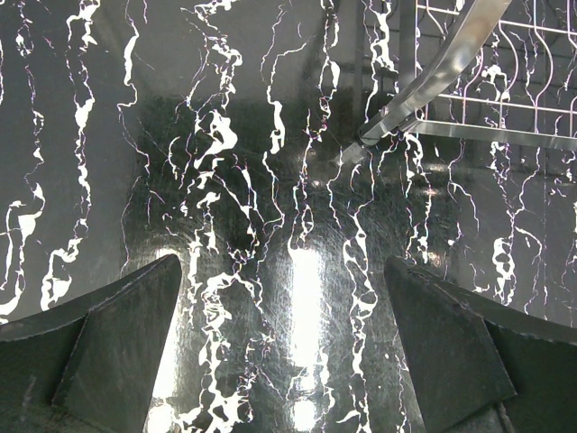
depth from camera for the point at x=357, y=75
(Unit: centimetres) The point at x=357, y=75 sits about 35.9 centimetres away.
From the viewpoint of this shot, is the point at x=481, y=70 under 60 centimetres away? yes
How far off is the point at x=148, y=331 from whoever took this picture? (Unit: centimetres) It's about 11.3 centimetres away.
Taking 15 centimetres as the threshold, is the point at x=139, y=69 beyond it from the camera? yes
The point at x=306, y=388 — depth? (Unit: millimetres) That's 330 millimetres.
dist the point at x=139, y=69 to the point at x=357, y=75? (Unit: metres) About 0.213 metres, straight-line.
